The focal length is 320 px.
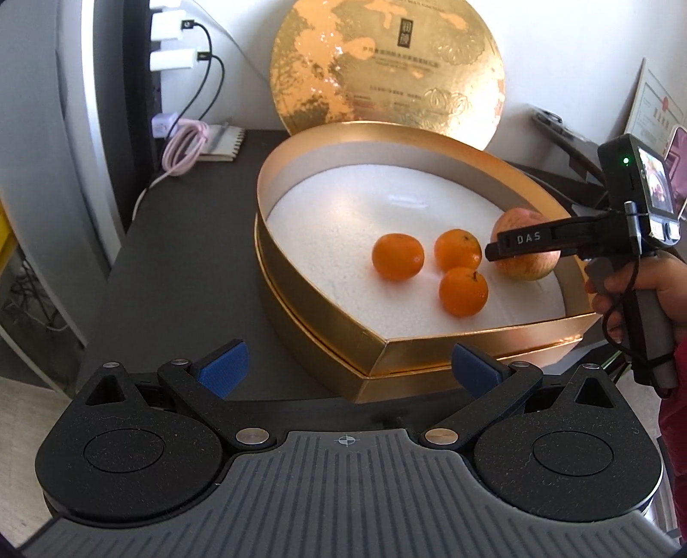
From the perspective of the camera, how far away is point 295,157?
33.8 cm

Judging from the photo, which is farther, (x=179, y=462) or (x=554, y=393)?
(x=554, y=393)

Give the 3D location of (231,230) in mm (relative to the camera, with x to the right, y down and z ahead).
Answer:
(-129, -43, 326)

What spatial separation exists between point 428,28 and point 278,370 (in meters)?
0.481

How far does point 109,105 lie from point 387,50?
0.387 meters

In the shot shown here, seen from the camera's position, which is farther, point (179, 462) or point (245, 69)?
point (245, 69)

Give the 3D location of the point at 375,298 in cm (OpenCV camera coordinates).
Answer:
(2.0, 2.4, 27.5)

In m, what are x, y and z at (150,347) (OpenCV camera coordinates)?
(-0.162, 0.062, 0.218)

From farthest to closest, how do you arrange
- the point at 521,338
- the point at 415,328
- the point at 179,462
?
the point at 415,328
the point at 521,338
the point at 179,462

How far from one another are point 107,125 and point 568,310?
2.000 feet

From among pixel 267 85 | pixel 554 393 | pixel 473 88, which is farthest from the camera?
pixel 267 85

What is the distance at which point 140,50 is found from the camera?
0.277 metres

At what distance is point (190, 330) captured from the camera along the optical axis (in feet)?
0.780

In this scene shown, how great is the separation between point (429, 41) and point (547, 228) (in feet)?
1.135

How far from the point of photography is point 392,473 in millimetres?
50

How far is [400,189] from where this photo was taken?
406 mm

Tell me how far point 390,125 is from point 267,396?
1.193ft

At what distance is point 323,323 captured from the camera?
189mm

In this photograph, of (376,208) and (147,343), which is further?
(376,208)

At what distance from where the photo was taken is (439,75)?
1.316 ft

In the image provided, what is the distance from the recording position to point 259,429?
0.207ft

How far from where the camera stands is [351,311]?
0.856ft

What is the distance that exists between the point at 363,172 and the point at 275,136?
189 mm
